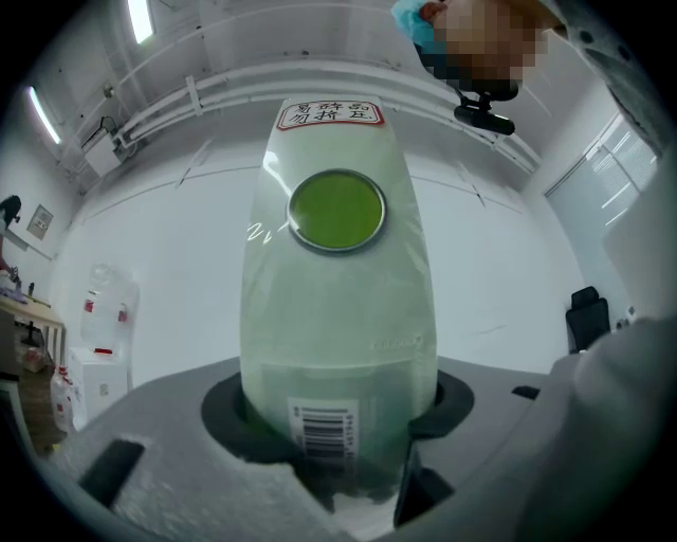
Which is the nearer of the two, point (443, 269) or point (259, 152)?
point (443, 269)

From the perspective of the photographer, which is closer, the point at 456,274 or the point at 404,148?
the point at 456,274

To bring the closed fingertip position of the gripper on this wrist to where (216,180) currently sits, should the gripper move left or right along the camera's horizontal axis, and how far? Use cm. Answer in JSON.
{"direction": "left", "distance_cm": 84.2}

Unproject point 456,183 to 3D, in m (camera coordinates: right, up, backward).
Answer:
(0.981, 0.726, -1.068)

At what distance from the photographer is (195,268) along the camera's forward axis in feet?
2.01

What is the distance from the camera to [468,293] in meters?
0.69

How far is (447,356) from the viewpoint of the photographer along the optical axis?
1.872ft

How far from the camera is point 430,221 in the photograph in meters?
0.85

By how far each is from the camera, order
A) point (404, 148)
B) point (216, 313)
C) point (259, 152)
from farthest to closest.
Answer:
point (404, 148) → point (259, 152) → point (216, 313)

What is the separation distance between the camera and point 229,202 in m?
0.77

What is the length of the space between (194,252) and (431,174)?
5.470 feet

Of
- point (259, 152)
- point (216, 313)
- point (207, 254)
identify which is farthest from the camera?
point (259, 152)

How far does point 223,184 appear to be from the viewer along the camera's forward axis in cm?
82.4

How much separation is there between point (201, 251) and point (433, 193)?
1444 mm

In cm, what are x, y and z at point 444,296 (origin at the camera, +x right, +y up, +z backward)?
(50.3, -12.9, -67.8)

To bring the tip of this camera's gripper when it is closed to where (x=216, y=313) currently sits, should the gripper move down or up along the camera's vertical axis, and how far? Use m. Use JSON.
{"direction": "down", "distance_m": 0.128}

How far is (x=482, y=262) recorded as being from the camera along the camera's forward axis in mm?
782

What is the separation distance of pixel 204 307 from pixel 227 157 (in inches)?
46.33

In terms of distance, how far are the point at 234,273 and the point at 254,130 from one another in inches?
59.43

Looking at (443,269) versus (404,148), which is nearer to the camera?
(443,269)

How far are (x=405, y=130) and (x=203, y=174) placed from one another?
1931 millimetres

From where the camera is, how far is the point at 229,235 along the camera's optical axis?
2.270ft

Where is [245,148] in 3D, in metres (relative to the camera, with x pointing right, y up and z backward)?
(-0.767, 0.997, -1.013)

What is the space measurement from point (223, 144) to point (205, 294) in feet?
4.73

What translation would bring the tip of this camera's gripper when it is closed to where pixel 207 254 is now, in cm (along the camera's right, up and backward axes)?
(-64.4, 12.8, -53.4)

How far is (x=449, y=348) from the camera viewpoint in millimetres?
584

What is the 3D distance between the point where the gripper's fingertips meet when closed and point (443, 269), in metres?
0.82
